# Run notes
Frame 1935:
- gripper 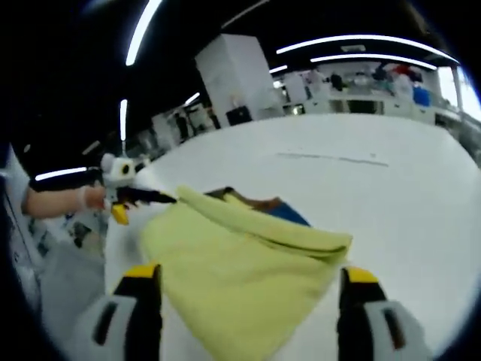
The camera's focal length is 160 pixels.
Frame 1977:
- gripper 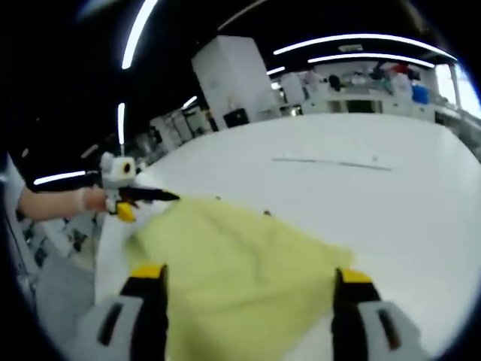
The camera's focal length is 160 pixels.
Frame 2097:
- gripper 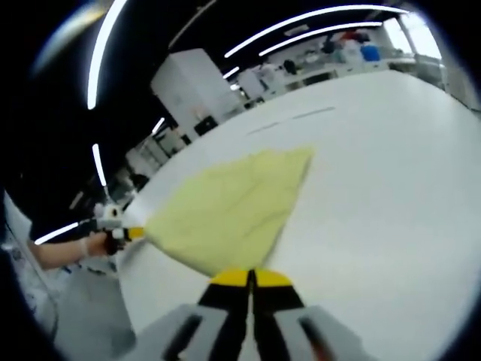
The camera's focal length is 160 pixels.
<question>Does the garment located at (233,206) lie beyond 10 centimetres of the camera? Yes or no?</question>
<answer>yes</answer>
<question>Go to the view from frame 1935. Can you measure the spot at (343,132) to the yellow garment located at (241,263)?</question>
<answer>53.1 centimetres</answer>
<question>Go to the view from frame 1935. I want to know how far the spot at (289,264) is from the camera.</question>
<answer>14.9 centimetres</answer>
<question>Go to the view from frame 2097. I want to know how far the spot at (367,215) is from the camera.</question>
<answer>10.6 centimetres</answer>
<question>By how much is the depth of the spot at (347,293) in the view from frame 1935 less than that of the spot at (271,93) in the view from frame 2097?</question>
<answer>193.9 centimetres</answer>
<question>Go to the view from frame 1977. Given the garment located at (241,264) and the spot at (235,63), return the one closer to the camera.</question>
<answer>the garment located at (241,264)</answer>
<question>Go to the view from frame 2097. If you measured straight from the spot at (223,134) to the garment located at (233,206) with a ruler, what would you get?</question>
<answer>62.1 centimetres</answer>
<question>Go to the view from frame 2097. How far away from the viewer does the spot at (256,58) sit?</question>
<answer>437.4 centimetres</answer>
